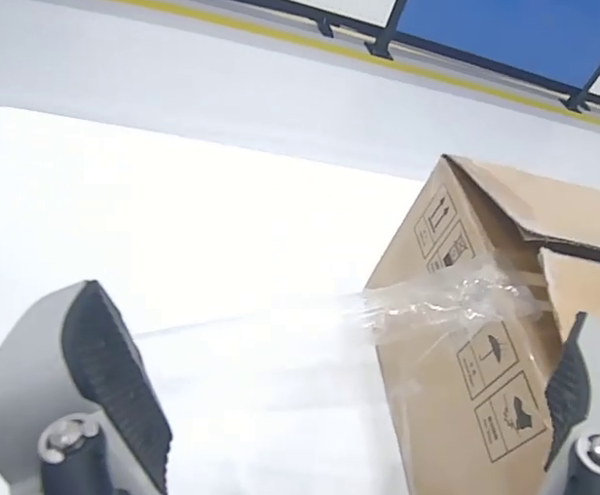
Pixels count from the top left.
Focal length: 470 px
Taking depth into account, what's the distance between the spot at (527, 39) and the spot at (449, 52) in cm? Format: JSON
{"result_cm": 46}
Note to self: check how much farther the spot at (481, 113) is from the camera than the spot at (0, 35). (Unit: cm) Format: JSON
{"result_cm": 70}
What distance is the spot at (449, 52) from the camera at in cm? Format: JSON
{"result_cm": 260}
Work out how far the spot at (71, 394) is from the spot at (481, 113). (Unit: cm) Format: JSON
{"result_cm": 260}
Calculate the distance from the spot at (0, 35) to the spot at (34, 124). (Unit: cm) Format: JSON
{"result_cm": 154}
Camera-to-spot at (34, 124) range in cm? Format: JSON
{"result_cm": 48}
